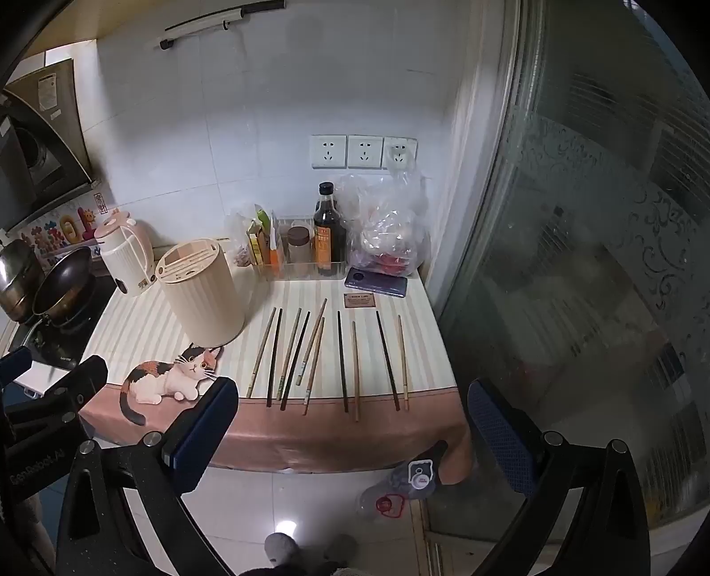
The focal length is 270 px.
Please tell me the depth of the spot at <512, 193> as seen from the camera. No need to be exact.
0.46 metres

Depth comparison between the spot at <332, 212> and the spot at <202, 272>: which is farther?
the spot at <332, 212>

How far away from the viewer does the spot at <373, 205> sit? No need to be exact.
0.69 metres

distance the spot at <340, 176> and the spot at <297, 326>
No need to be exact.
0.39 metres

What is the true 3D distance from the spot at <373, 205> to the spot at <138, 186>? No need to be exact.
0.71 metres

